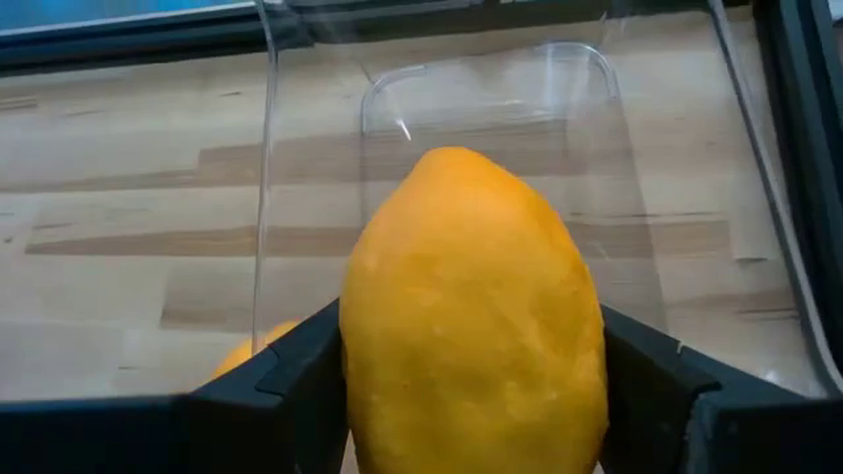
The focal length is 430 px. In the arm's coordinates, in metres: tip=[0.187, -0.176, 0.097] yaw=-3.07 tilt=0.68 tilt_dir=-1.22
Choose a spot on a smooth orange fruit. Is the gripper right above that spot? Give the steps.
Smooth orange fruit: at (470, 316)
Spot straight below the gripper: (470, 312)
Error right in the image ≈ 0.005 m
Error up in the image ≈ -0.005 m
Image right, in the arm's axes = (cos(yaw), sin(yaw)) = (cos(-3.07), sin(-3.07)) = (-0.997, -0.072)
Image up, in the arm's axes = (-sin(yaw), cos(yaw)) = (0.072, -0.997)
Move = error right × image right + error up × image up = 0.005 × (-0.997, -0.072) + (-0.005) × (0.072, -0.997) = (-0.005, 0.005) m
Goal = tip + move = (0.187, -0.176) + (-0.005, 0.005) = (0.182, -0.171) m
Length of the move = √((-0.005)² + 0.005²) = 0.007 m
Lined up (within 0.02 m)? 0.007 < 0.02, so yes
